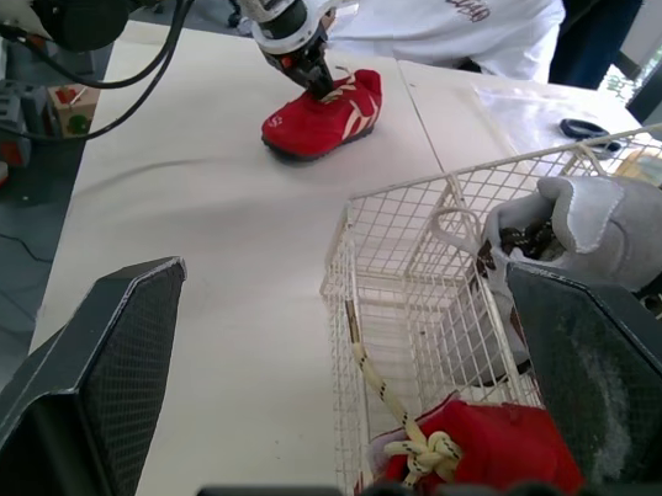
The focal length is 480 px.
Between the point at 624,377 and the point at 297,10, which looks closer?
the point at 624,377

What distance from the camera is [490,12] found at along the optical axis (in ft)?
2.90

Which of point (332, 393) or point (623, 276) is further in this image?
point (332, 393)

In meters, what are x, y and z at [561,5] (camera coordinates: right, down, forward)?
(0.408, -0.431, 0.864)

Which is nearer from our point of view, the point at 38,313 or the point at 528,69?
the point at 38,313

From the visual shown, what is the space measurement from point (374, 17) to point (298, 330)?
0.80m

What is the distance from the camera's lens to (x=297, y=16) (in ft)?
1.38

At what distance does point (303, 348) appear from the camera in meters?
0.35

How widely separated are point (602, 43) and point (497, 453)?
96.6 centimetres

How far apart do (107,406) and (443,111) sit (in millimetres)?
626

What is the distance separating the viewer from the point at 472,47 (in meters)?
0.90

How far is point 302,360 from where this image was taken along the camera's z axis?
0.34m

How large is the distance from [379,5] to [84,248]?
809 mm

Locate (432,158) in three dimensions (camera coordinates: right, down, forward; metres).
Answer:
(0.114, -0.103, 0.552)

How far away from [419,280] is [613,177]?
20.5 cm

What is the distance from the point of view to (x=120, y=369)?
67 mm

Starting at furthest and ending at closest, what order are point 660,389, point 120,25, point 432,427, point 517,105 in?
1. point 517,105
2. point 120,25
3. point 432,427
4. point 660,389

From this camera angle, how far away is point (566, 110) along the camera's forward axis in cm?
70.8

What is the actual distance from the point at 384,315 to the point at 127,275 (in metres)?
0.32

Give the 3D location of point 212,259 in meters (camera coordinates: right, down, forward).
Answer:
(-0.096, 0.009, 0.387)

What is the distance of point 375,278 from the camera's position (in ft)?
1.34

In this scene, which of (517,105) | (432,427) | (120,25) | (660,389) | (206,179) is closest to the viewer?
(660,389)

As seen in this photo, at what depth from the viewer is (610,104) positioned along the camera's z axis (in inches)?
29.75
